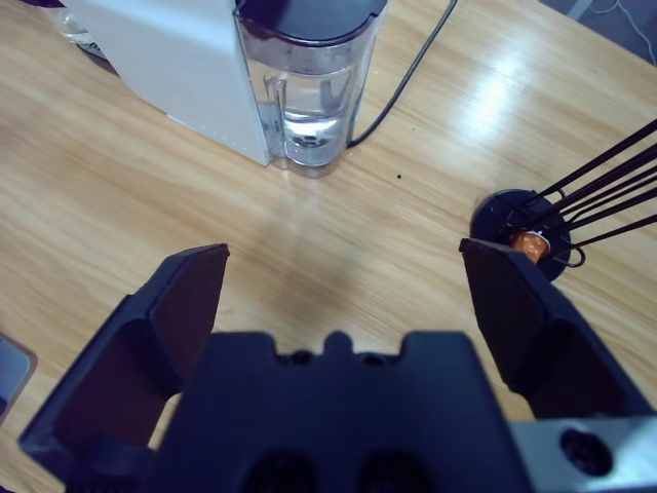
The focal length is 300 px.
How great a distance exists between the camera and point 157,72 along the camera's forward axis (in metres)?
0.26

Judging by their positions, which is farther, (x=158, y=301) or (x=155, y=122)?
(x=155, y=122)

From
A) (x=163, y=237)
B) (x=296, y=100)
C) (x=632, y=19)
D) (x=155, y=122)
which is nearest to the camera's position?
(x=296, y=100)

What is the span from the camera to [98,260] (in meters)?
0.30

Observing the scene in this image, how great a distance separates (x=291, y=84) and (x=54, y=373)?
323 mm

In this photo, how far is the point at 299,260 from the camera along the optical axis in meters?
0.31

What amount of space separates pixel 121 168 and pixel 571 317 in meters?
0.39

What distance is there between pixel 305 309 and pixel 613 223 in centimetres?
36.9

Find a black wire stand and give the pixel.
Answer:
(494, 217)

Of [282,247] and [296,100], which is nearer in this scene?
[296,100]

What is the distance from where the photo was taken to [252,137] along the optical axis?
0.28 metres

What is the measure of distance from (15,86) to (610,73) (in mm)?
746

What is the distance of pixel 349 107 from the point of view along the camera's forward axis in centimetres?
25.6

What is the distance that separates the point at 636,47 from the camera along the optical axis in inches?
57.36

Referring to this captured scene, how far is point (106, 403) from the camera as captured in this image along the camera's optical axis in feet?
0.20

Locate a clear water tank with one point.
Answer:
(308,87)

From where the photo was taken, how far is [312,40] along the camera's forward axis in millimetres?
171

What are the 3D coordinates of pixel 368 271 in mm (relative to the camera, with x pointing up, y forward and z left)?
(-10, 316, -32)

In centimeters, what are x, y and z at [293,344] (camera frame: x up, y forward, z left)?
(-8.0, 29.5, 4.2)
